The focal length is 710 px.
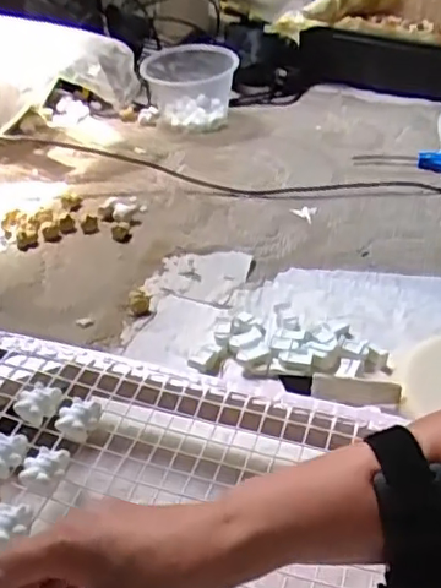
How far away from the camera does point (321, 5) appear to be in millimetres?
1347

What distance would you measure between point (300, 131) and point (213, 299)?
1.563ft

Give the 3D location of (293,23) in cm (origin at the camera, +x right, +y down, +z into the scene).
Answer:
(12.6, -46.0, 125.2)

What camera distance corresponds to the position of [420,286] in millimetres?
746

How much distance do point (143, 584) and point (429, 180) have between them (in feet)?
2.526

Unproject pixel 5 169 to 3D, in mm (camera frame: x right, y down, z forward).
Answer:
(-283, -162, 967)

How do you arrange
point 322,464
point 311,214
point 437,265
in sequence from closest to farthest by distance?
point 322,464 < point 437,265 < point 311,214

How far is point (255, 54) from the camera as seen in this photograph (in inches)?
49.70

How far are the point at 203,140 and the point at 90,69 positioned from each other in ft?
0.629

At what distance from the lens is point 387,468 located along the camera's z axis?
1.071ft

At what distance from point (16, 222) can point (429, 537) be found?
631 mm

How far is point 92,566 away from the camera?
32.5cm

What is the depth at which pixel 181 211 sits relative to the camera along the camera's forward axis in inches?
35.07

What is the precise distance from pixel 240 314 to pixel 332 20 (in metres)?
0.824

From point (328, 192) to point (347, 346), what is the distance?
0.326 metres

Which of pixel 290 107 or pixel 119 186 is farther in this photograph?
pixel 290 107

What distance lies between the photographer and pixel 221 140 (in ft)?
3.490

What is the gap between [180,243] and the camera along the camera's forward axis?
0.818 meters

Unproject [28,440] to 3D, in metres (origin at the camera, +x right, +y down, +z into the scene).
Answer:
(-0.133, 0.102, 0.495)

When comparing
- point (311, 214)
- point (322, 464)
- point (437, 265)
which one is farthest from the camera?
point (311, 214)

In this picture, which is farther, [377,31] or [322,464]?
[377,31]

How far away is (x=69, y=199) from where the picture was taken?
87.9 cm

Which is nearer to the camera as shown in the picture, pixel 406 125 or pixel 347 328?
pixel 347 328
